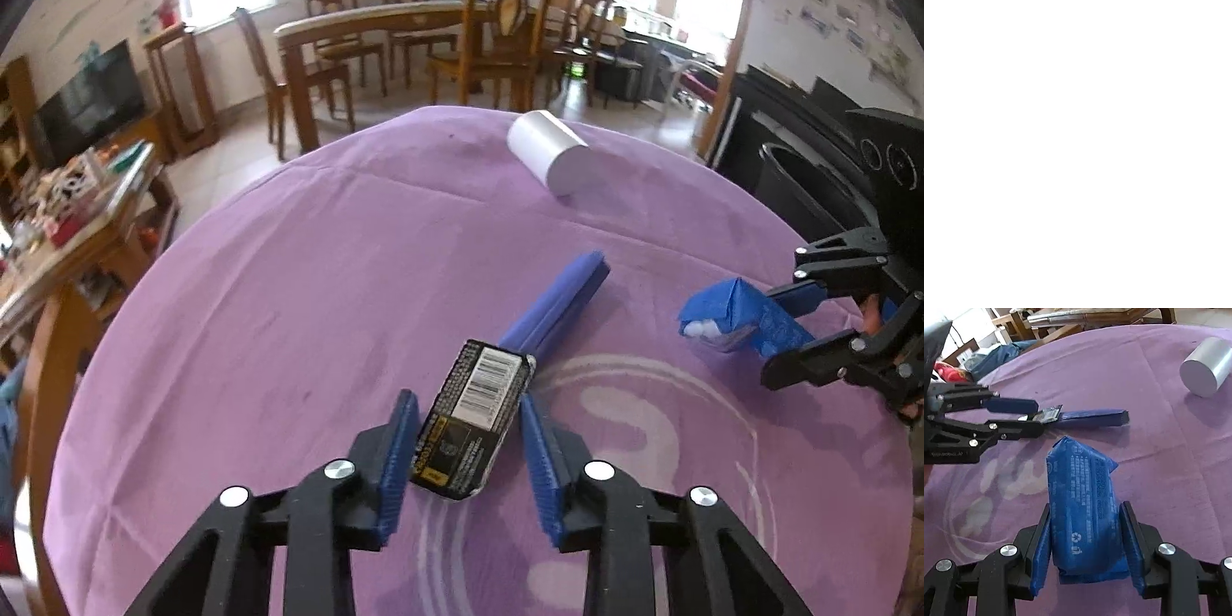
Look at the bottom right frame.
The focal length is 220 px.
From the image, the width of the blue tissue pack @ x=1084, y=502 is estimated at 3.4 cm.
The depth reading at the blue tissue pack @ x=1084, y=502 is 10.2 cm.
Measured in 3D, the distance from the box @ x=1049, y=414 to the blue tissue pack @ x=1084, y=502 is 12.1 cm.
